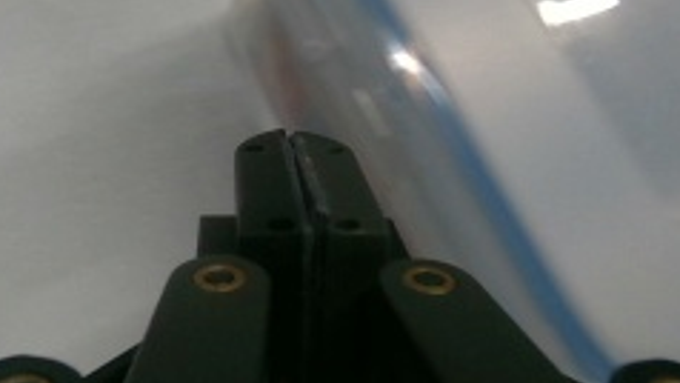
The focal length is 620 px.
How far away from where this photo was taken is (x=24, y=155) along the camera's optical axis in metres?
0.13

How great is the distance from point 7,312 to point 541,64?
0.15m

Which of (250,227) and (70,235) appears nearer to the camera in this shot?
(250,227)

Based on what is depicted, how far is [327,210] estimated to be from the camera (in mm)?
88

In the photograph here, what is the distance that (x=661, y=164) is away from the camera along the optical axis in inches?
7.40

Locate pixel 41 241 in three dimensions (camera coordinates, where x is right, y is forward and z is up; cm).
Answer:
(-6.6, 12.9, -1.1)

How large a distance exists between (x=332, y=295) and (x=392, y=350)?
0.039 ft

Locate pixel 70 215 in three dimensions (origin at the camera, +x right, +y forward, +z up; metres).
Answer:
(-0.061, 0.133, -0.005)

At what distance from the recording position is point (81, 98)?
0.14m

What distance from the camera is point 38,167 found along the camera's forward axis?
0.13m

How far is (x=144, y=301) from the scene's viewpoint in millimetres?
134

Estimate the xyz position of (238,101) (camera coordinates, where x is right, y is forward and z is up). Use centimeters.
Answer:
(-2.6, 15.4, 2.3)

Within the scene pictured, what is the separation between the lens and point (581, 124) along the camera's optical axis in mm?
184

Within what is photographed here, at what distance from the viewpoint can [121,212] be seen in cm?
13.7

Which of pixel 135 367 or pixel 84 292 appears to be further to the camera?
pixel 84 292

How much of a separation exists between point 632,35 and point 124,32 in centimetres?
14.8

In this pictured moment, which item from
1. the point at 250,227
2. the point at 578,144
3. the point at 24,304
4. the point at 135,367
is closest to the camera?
the point at 135,367

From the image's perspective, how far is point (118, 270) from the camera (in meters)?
0.13

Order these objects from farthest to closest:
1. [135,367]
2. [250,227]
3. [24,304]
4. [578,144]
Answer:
[578,144]
[24,304]
[250,227]
[135,367]

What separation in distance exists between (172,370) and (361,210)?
0.04m

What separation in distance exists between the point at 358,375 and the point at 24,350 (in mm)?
79

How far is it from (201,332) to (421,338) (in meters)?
0.02
